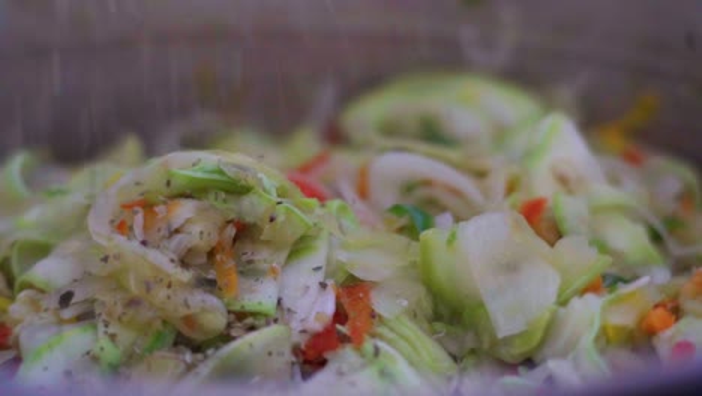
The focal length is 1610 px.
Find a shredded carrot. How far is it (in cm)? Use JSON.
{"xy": [629, 123], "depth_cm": 60.9}
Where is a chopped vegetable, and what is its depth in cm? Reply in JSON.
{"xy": [357, 311], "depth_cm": 43.8}
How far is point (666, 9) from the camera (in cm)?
59.2
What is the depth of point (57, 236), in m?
0.47
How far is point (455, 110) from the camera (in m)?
0.60
